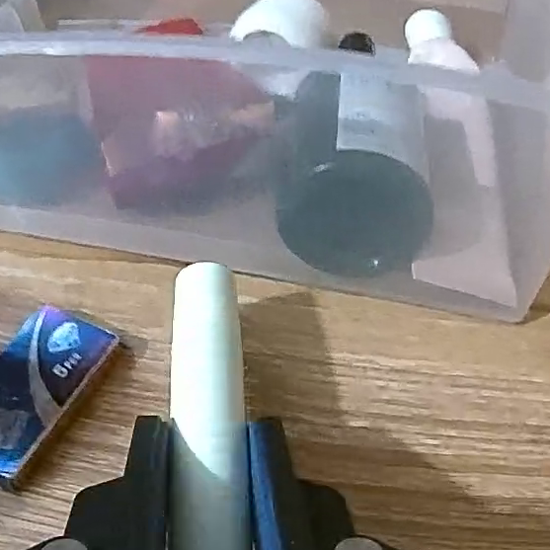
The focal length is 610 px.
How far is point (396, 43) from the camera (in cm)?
25.5
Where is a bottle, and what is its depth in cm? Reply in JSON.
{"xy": [351, 177], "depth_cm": 13.5}
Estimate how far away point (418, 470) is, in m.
0.131
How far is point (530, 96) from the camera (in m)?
0.101
